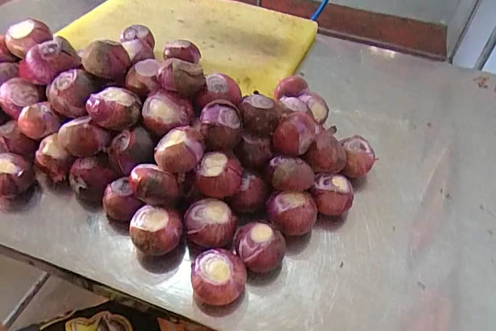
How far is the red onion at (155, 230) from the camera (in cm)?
41.8
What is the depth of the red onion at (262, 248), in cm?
41.2
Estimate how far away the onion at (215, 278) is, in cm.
38.7
